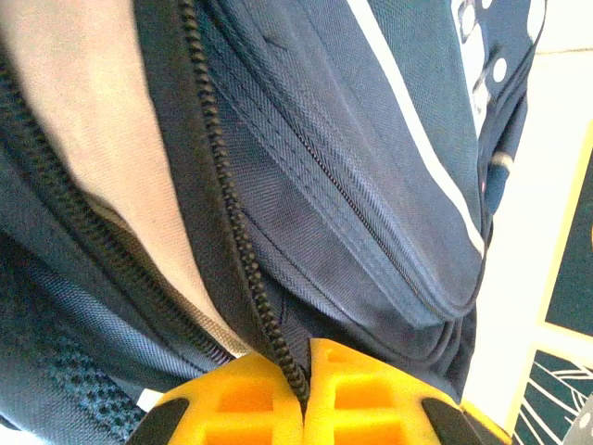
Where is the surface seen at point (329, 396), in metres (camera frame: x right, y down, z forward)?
(0.006, 0.031, 0.066)

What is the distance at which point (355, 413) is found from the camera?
61 mm

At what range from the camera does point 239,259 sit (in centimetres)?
7.2

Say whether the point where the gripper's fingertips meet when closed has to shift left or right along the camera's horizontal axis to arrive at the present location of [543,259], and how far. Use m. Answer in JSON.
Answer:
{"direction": "right", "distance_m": 0.375}

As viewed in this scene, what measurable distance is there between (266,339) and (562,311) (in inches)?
24.03

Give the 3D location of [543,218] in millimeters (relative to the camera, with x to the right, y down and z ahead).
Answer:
(383, -10, 559)

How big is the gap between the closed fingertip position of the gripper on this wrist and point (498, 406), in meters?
0.60

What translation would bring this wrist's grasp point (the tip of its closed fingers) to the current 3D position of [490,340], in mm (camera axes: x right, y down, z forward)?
(306, 148, 477)

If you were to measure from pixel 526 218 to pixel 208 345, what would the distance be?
0.62 metres

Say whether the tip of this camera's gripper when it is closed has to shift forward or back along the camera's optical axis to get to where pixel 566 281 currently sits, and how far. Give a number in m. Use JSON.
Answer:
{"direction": "forward", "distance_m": 0.436}

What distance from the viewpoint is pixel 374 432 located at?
59 millimetres

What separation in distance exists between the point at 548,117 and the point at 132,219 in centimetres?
68.9

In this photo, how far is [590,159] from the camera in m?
0.54

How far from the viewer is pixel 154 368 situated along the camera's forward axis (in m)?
0.09

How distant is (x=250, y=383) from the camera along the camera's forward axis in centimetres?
7.1

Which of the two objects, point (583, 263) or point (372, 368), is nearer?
point (372, 368)

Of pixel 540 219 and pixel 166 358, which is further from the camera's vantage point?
pixel 540 219

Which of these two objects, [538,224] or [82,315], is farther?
[538,224]

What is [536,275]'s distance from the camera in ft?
1.81

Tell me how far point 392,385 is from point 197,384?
0.120 feet

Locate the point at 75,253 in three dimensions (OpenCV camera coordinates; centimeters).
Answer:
(-4.4, 0.6, 7.4)

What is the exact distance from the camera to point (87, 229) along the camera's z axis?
7.3cm

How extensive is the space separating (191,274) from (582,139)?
671mm

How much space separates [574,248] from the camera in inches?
20.90
